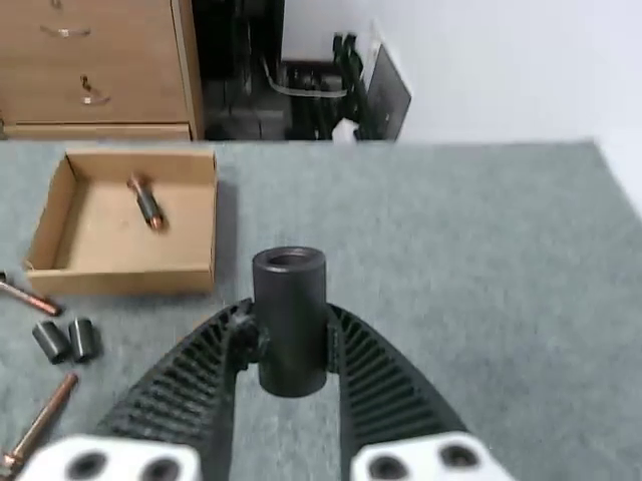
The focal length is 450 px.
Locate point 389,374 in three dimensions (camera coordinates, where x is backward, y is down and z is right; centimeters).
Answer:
(-9.7, 3.0, 1.6)

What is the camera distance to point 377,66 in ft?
4.09

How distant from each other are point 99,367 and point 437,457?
35.8 centimetres

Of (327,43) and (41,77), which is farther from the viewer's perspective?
(327,43)

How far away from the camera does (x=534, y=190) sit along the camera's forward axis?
50.3 cm

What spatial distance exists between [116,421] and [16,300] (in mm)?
386

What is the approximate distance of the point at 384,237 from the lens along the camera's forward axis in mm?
460

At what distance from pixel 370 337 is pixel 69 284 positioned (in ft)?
1.19

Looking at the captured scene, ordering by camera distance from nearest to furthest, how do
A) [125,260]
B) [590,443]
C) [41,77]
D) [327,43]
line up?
1. [590,443]
2. [125,260]
3. [41,77]
4. [327,43]

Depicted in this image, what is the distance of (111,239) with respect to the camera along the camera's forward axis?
17.12 inches

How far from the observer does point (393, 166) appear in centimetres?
51.2

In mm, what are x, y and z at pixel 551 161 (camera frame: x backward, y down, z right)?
(-528, -84, 272)

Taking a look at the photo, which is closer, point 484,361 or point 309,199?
point 484,361

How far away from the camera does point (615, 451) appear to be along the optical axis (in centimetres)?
35.9

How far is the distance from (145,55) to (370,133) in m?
0.59

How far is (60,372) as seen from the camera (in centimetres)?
36.4

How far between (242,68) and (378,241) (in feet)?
4.25

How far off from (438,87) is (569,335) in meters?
0.63

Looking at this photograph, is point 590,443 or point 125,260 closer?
point 590,443

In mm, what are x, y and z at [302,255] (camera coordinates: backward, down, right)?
(-121, 6, -4)

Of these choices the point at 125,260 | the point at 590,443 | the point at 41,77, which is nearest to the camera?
the point at 590,443

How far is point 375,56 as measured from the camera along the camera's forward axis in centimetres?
124.8

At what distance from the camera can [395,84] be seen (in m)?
1.13
